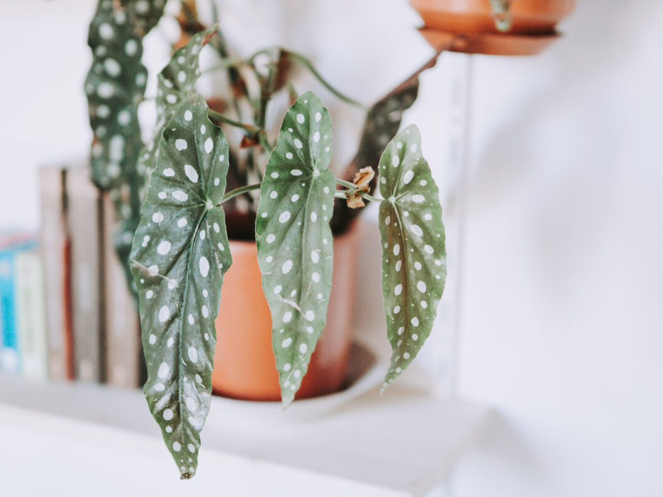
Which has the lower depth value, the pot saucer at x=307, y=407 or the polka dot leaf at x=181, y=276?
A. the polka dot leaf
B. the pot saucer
A. the polka dot leaf
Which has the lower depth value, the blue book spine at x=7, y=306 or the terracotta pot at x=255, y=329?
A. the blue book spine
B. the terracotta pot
B. the terracotta pot
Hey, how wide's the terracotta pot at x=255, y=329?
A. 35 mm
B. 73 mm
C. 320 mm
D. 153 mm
D. 153 mm
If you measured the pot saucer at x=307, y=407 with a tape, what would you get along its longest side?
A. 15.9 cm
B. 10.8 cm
A. 15.9 cm
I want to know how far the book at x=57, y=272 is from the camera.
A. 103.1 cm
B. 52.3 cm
A. 103.1 cm
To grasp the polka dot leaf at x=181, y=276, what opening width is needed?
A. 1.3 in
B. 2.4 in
B. 2.4 in
